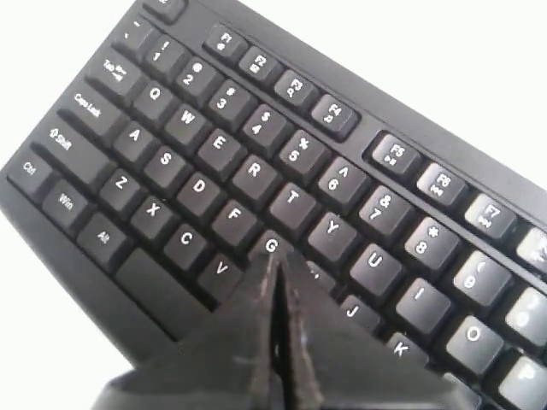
What's the distance from my viewpoint to the point at (93, 96)? Roughly is fine. Write numbers in words. nineteen centimetres
Could you work out the distance between the point at (467, 136) and the point at (268, 44)? Roughly is fine. Write numbers in words. nine centimetres
What's the distance to the keyboard at (214, 145) from the camera position? Roughly is fine. Write numbers in words. If it isn't there, say 'skip'. seventeen centimetres
